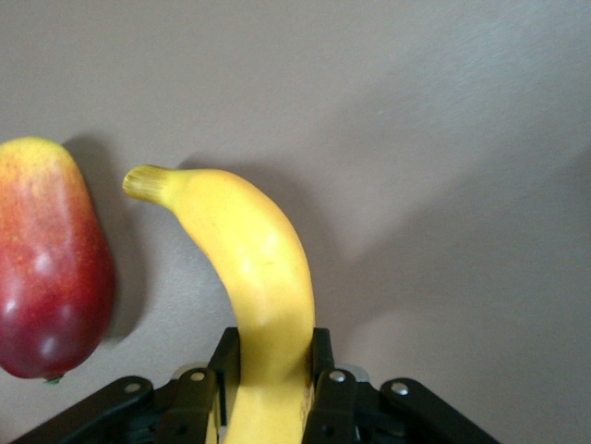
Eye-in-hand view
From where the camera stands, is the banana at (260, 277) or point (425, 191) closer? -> The banana at (260, 277)
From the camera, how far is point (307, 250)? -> Approx. 196 millimeters
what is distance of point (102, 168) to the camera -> Approx. 205 millimeters
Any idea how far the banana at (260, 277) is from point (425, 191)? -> Approx. 100 millimeters
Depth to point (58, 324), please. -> Approx. 166 millimeters
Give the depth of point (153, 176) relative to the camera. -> Approx. 165 millimeters
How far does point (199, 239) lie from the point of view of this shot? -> Approx. 155 millimeters
